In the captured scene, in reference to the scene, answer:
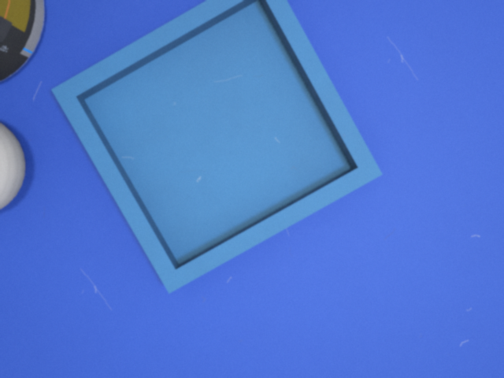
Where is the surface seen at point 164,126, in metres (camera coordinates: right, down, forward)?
(-0.037, -0.027, 0.212)

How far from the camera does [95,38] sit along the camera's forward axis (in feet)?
0.698

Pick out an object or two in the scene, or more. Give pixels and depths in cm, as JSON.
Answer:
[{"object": "tray", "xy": [216, 133], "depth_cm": 21.2}]

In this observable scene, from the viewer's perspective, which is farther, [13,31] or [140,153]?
[140,153]

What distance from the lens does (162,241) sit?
0.686 ft

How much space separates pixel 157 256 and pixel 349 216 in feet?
0.276

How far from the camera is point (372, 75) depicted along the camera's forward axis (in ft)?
0.701

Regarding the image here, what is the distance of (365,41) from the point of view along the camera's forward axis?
0.698ft

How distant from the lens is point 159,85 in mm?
211

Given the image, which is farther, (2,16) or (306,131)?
(306,131)

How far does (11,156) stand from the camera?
0.189 m

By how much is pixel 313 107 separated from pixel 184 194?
0.067 meters

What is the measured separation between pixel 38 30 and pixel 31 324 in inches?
5.00

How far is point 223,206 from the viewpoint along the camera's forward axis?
21.3 centimetres

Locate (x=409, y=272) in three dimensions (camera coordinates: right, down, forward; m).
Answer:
(0.069, 0.037, 0.218)

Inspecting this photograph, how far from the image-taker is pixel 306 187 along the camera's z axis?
213 millimetres

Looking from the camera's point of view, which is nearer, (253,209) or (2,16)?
(2,16)

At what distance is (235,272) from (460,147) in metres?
0.112
